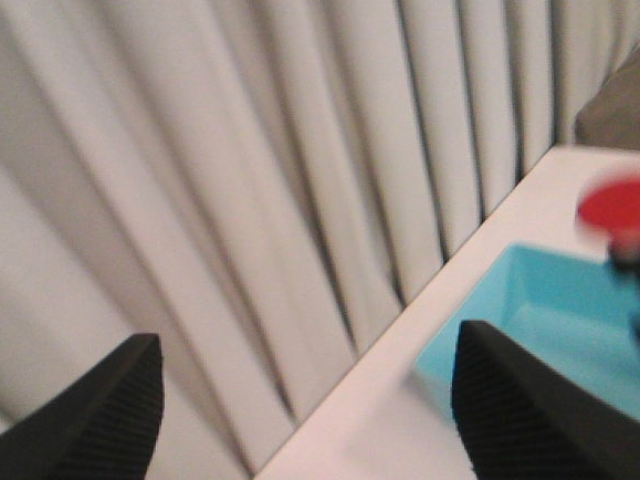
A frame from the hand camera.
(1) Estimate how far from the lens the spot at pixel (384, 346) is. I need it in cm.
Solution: 74.6 centimetres
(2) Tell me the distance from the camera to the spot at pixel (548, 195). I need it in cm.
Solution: 89.5 centimetres
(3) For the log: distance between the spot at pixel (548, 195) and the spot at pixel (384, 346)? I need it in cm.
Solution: 39.4 centimetres
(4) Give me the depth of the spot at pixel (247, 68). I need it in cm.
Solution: 50.9 centimetres
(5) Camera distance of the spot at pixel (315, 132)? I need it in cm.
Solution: 55.6 centimetres
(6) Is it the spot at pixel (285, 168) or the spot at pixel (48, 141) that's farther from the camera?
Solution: the spot at pixel (285, 168)
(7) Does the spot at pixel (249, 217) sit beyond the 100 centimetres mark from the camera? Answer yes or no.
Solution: no
